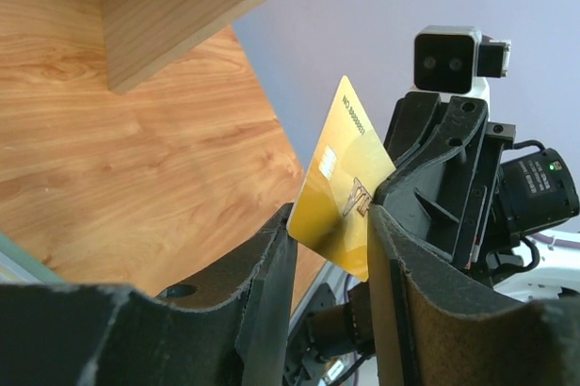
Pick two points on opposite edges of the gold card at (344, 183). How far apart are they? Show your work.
Real span ≈ 5.5 cm
Endpoints: (326, 257), (364, 108)
Span in pixels = √((364 - 326)² + (257 - 108)²) = 154 px
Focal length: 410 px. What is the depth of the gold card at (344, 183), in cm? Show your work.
Depth = focal length · real span / span in pixels = 410 · 5.5 / 154 = 14.6 cm
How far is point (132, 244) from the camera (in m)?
0.369
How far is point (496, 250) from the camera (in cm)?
34.1
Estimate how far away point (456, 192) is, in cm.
23.4
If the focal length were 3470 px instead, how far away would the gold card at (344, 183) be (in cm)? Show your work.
Depth = focal length · real span / span in pixels = 3470 · 5.5 / 154 = 123.9 cm
